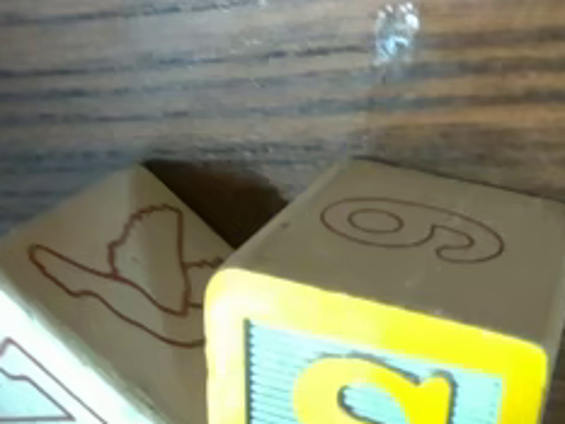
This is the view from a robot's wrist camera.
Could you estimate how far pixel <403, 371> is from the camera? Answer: It's 63mm away.
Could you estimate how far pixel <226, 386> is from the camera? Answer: It's 71mm away.
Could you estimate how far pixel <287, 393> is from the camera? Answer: It's 69mm away.
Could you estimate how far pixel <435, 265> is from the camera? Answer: It's 68mm away.
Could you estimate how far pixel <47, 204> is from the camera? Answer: It's 113mm away.
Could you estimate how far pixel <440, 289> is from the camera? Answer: It's 64mm away.
